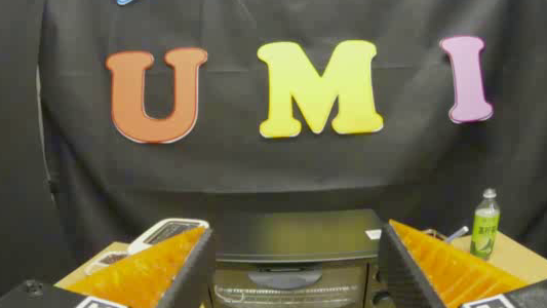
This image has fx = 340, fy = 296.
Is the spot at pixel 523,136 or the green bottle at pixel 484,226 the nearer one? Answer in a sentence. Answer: In the depth comparison of the spot at pixel 523,136 and the green bottle at pixel 484,226, the closer one is the green bottle at pixel 484,226.
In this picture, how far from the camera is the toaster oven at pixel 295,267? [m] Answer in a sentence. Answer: The camera is separated from the toaster oven at pixel 295,267 by 0.476 m.
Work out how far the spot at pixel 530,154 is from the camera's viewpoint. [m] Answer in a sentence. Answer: The distance between the camera and the spot at pixel 530,154 comes out to 0.876 m.
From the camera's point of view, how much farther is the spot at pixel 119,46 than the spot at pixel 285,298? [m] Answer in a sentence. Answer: The range offset of the spot at pixel 119,46 beyond the spot at pixel 285,298 is 0.413 m.
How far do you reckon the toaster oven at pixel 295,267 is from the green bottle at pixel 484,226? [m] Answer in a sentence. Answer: The distance of the toaster oven at pixel 295,267 from the green bottle at pixel 484,226 is about 0.452 m.
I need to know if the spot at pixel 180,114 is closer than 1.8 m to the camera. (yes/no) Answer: Yes.
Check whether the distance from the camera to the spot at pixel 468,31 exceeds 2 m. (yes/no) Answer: No.
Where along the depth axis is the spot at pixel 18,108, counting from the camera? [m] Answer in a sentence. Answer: The distance between the lens and the spot at pixel 18,108 is 0.787 m.
